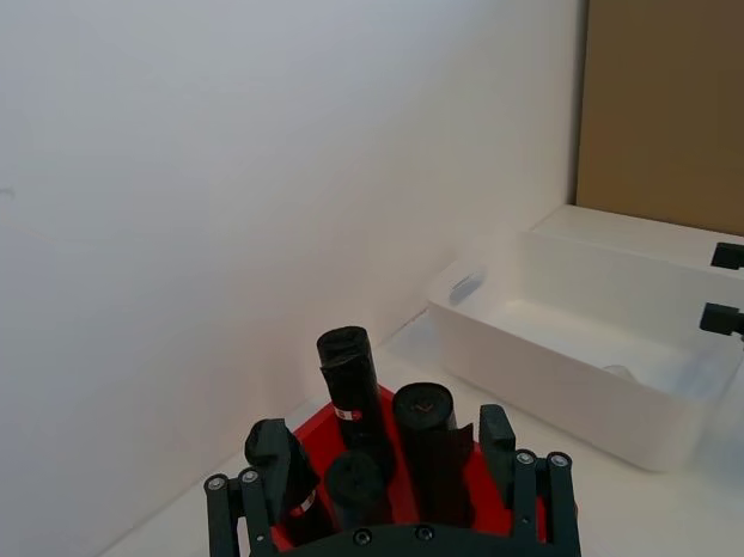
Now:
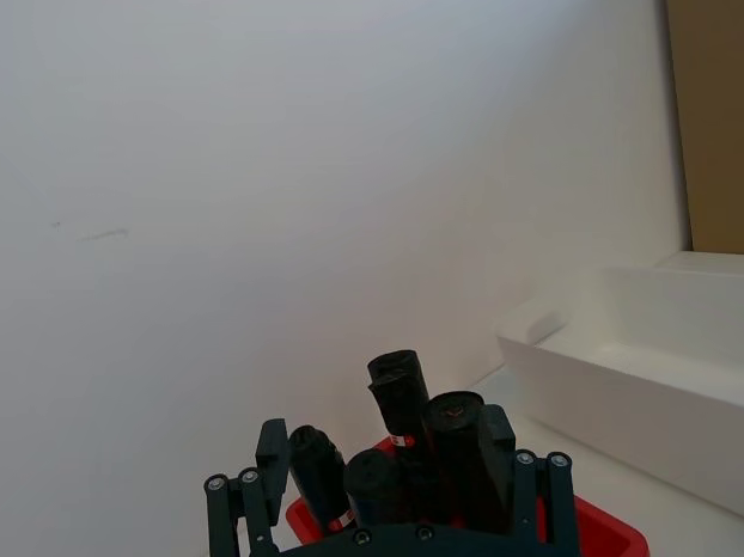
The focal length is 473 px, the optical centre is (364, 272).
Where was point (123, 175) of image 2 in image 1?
[6, 117]
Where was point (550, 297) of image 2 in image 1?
[472, 258]
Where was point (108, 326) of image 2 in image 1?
out of view
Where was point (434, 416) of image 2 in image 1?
[404, 410]
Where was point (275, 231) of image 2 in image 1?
[204, 190]
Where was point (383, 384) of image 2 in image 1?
[335, 366]
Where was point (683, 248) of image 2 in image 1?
[567, 201]
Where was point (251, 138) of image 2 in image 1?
[177, 76]
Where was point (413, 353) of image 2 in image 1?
[362, 330]
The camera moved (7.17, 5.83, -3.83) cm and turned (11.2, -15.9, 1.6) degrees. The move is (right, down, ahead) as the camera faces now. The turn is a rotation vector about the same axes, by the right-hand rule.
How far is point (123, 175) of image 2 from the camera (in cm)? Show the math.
Same point in image 1: (6, 117)
Lens distortion: small
Without the rotation = (6, 117) rotated by (-11.2, 15.9, -1.6) degrees = (187, 236)
Parallax in x = 187 - 123 = 64 px
Pixels from centre = 187 - 364 = -177 px
Depth = (focal length * move right - pixels from centre * move ahead) / parallax = (473 * 7.17 - (-177) * (-3.83)) / 64 = (3391.41 - 677.91) / 64 = 2713.5 / 64 = 42.4 cm
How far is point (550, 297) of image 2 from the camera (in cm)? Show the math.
Same point in image 1: (472, 258)
Lens distortion: small
Without the rotation = (472, 258) rotated by (-11.2, 15.9, -1.6) degrees = (628, 350)
Parallax in x = 628 - 550 = 78 px
Pixels from centre = 628 - 364 = 264 px
Depth = (focal length * move right - pixels from centre * move ahead) / parallax = (473 * 7.17 - 264 * (-3.83)) / 78 = (3391.41 - (-1011.12)) / 78 = 4402.53 / 78 = 56.4 cm
